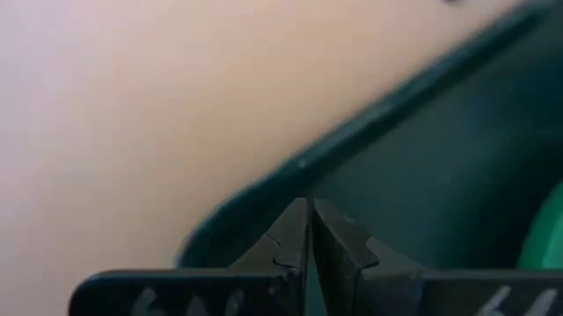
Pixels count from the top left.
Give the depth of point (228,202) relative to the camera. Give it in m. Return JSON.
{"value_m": 0.168}
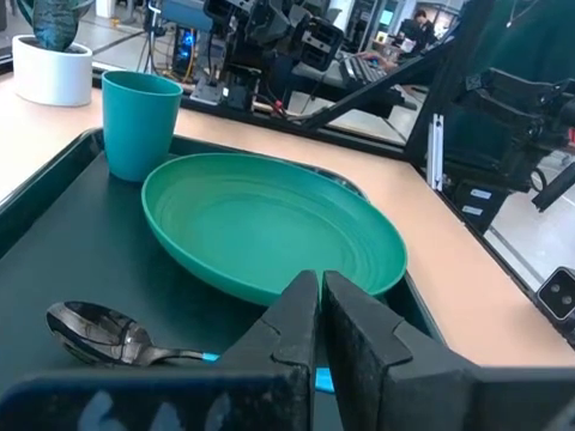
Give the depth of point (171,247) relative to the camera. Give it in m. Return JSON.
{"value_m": 0.280}
